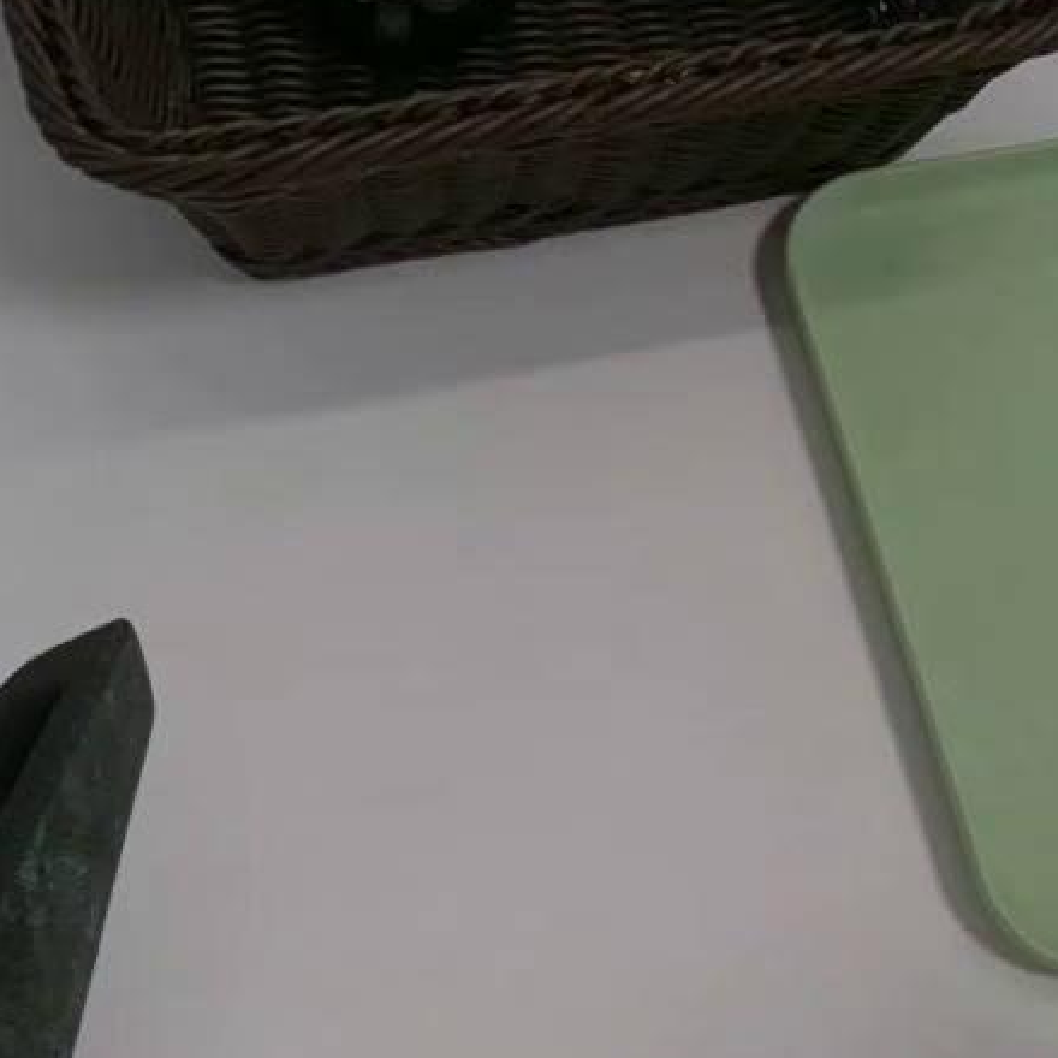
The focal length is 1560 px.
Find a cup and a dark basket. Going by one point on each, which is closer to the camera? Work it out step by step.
Cup: pixel (424, 1), depth: about 49.1 cm
Dark basket: pixel (669, 90), depth: about 40.8 cm
Depths: 40.8 < 49.1
Closer: dark basket
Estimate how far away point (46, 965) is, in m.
0.099
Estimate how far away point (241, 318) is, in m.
0.494
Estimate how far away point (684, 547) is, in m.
0.469
